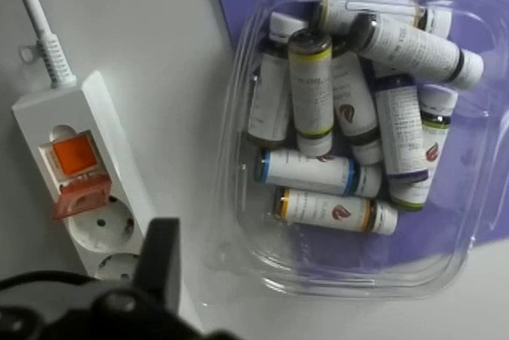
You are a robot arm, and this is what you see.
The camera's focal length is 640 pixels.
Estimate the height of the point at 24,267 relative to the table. About 0.0 centimeters
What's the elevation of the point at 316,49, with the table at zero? About 5.0 centimeters
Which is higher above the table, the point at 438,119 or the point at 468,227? The point at 438,119
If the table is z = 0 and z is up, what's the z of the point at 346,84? About 2.7 centimeters
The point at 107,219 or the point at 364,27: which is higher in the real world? The point at 364,27
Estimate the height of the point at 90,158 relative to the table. About 3.6 centimeters
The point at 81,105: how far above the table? About 4.1 centimeters
